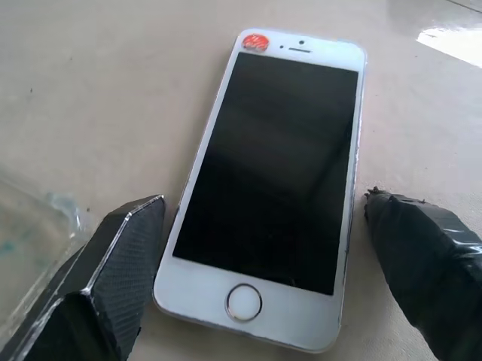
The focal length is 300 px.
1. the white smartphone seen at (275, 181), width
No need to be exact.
0.05 meters
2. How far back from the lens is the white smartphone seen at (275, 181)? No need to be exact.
0.10 meters
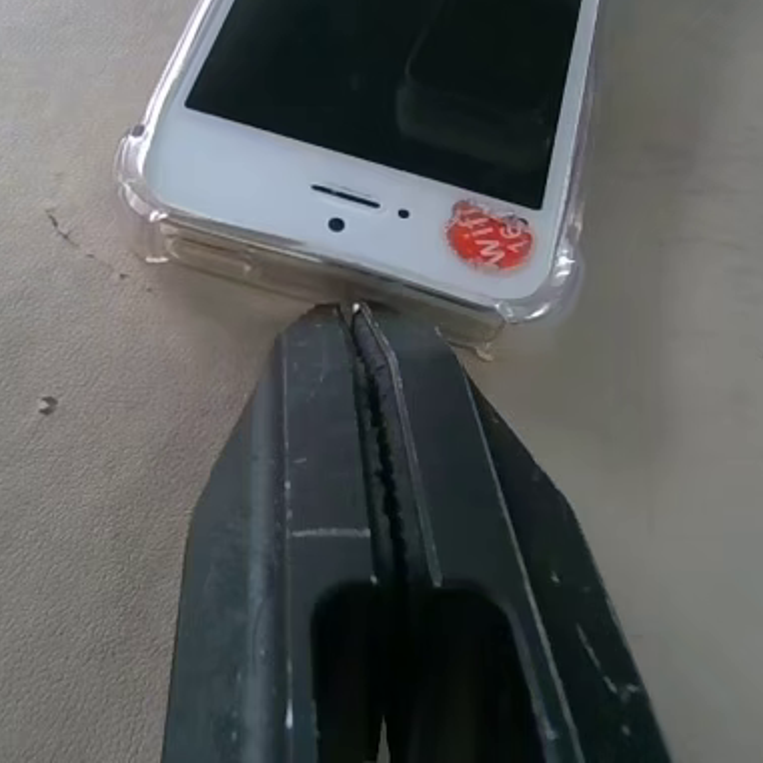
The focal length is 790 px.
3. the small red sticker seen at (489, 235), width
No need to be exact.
0.01 meters
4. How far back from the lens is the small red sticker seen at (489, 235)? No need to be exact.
0.10 meters
